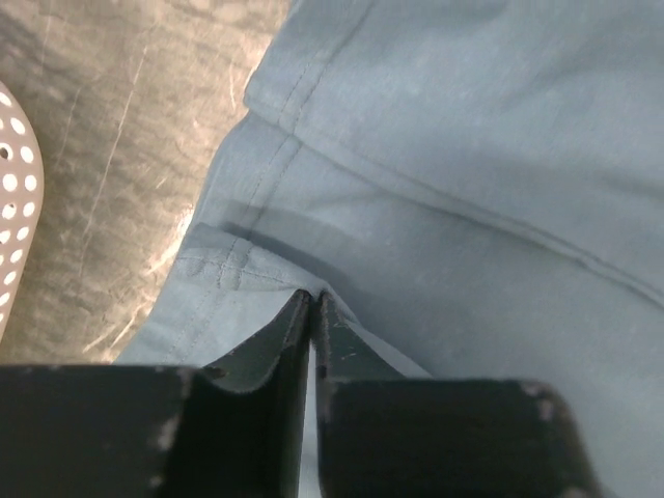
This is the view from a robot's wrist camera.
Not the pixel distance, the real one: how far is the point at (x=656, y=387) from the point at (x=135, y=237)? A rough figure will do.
237 millimeters.
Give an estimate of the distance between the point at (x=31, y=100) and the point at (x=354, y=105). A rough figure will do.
143 millimeters.
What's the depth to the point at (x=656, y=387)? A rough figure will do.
171 millimeters.
